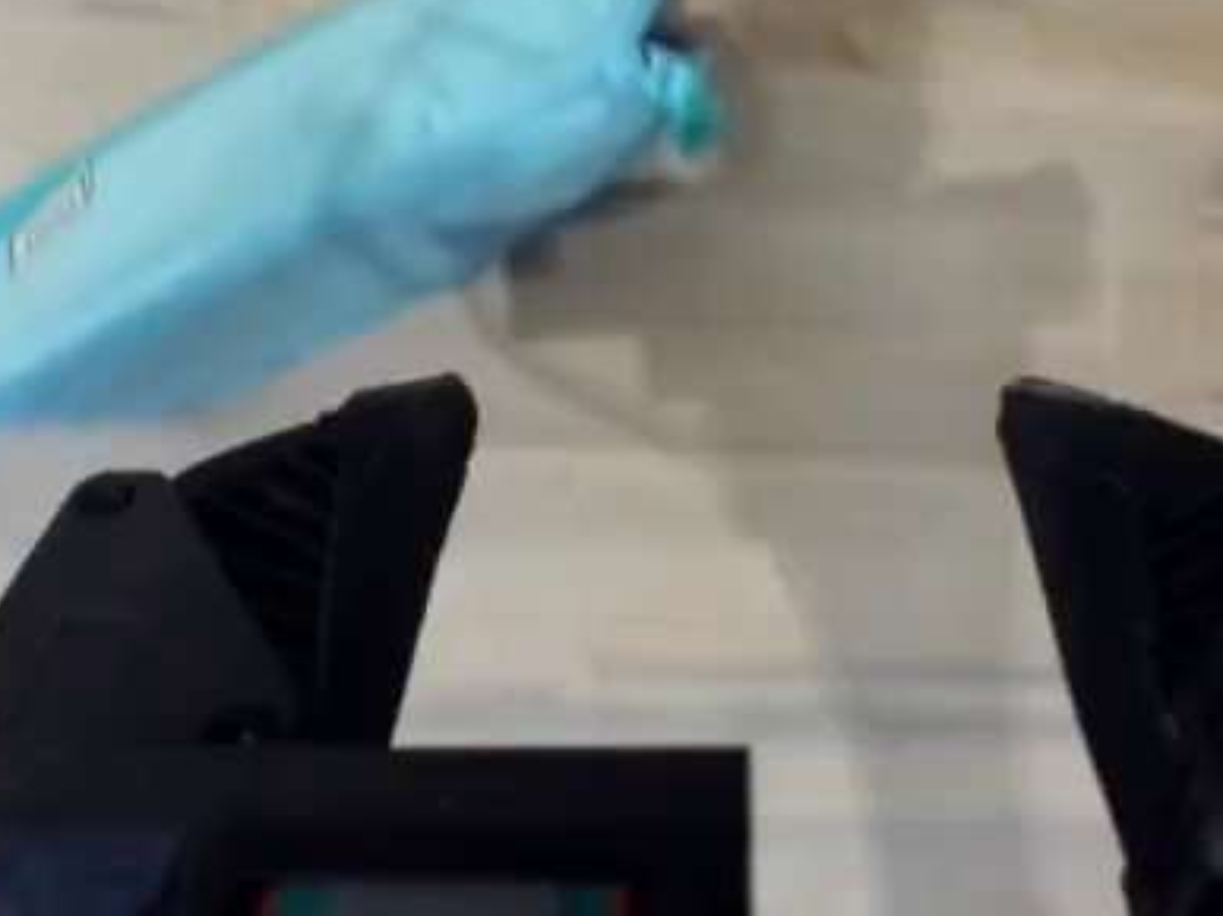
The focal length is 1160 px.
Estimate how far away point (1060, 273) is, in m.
0.40
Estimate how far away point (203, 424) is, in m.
0.39
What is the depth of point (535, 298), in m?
0.39
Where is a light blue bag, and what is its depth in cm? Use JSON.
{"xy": [308, 194], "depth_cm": 28.5}
